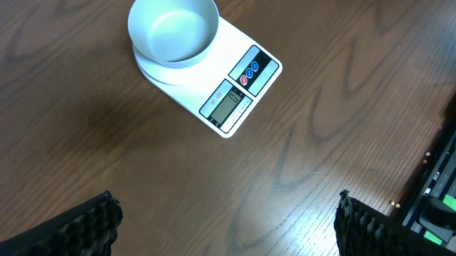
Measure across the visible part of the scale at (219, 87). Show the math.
Real size: about 15.2 cm
Edges: (176, 100), (233, 26)
Size in pixels = sqrt((233 - 176)^2 + (100 - 26)^2) = 93 px
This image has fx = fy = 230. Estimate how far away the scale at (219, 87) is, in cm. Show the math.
Depth = focal length * real size / size in pixels = 230 * 15.2 / 93 = 37.6 cm
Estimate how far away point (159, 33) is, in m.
0.347
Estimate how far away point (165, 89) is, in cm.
35.3
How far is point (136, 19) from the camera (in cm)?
31.2
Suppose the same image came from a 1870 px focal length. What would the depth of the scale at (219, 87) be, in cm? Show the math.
Depth = focal length * real size / size in pixels = 1870 * 15.2 / 93 = 305.6 cm
